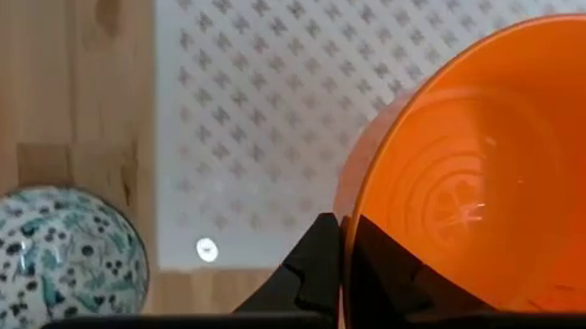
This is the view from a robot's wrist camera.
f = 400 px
How far away does the spot at [172, 93] sit from the point where this was shot? Approx. 7.0 inches
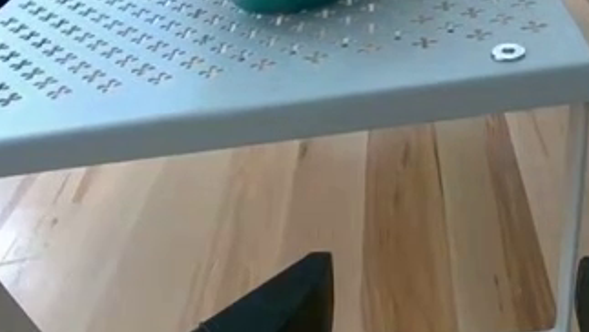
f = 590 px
How far away does the spot at [148, 228] sit from the point where this was shot? Approx. 14.1 inches
